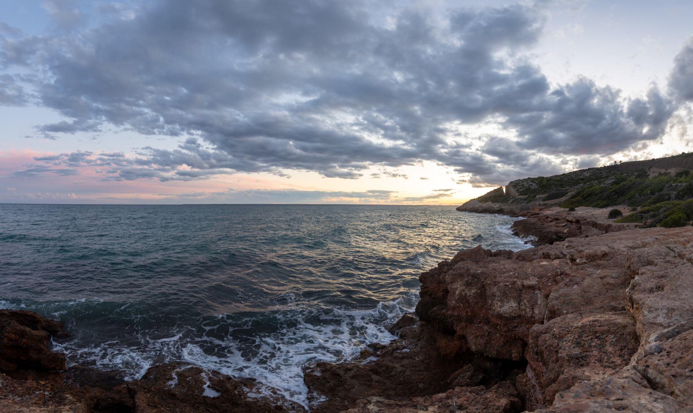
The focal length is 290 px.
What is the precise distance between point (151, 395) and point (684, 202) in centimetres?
3082

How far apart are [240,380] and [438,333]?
20.1 feet

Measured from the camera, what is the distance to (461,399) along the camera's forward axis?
522 centimetres

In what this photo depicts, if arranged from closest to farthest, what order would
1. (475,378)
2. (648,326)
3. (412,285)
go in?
1. (648,326)
2. (475,378)
3. (412,285)

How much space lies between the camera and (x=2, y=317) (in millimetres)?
9242

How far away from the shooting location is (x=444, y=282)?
11.0 metres

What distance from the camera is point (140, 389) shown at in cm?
640

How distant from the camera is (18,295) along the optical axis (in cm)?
1356

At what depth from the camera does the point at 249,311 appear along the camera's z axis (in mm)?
12742

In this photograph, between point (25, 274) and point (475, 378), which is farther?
point (25, 274)

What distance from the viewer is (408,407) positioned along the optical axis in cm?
535

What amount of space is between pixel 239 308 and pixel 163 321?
288 cm

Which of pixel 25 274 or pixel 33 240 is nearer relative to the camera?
pixel 25 274

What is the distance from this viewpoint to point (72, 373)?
7.75 metres

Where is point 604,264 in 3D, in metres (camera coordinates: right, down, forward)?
(6.92, 1.55, 7.83)

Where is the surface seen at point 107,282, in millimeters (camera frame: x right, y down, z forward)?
(-13165, 4179, 16094)

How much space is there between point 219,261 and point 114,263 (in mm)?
6927

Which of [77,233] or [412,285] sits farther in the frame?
[77,233]

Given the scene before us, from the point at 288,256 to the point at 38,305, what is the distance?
47.9 feet

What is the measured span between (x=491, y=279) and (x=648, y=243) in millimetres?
6309

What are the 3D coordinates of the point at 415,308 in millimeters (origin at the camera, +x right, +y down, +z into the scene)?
(3000, 4456, 12734)

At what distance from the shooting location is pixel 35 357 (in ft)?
24.0

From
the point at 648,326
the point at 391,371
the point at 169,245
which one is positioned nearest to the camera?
the point at 648,326
